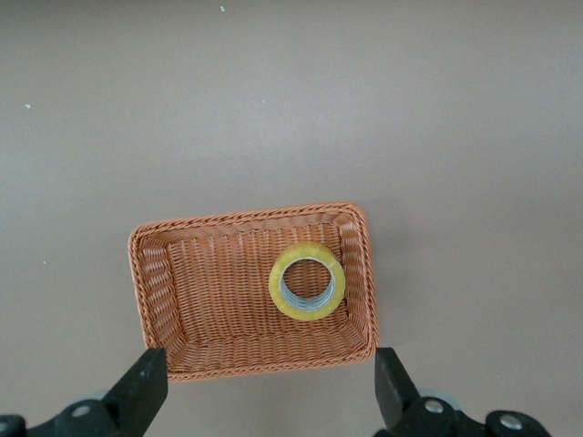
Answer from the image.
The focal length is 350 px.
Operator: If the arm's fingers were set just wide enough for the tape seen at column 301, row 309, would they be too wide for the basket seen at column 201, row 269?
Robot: no
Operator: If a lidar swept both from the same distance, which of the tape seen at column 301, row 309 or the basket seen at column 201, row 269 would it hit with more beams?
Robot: the basket
